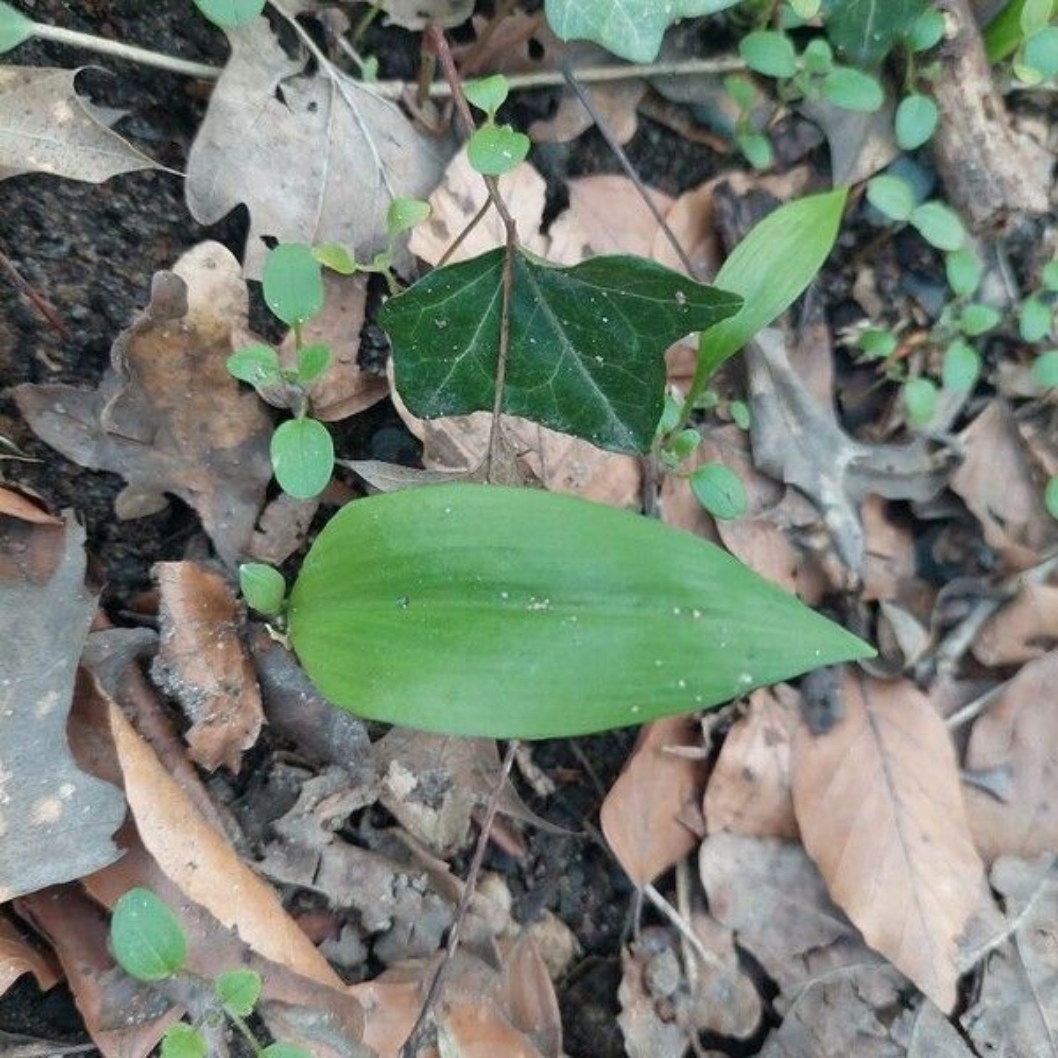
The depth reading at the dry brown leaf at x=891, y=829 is 0.31 meters.
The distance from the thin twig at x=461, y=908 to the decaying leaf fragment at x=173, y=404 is 0.11 meters.
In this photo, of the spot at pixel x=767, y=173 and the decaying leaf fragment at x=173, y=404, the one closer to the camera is the decaying leaf fragment at x=173, y=404.
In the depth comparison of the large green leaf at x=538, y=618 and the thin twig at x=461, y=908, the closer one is the large green leaf.
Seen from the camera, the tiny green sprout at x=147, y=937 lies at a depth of 0.24 meters.
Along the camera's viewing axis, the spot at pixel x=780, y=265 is 0.29 meters out.
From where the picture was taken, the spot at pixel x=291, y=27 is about 0.29 meters away.
